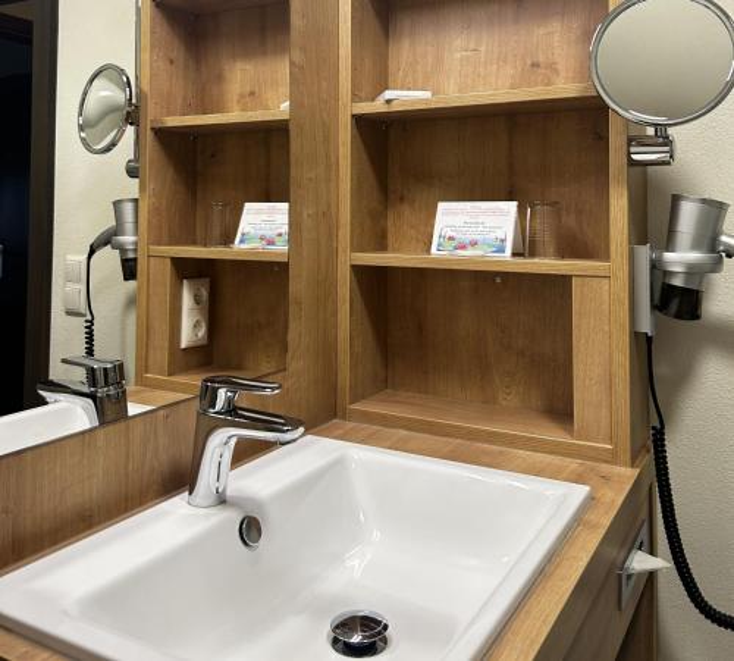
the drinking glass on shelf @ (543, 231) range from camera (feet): 6
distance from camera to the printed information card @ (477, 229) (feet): 6
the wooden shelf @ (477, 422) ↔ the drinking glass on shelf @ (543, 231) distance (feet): 1
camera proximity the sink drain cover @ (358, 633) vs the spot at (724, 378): sink drain cover @ (358, 633)
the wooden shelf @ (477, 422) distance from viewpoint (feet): 5
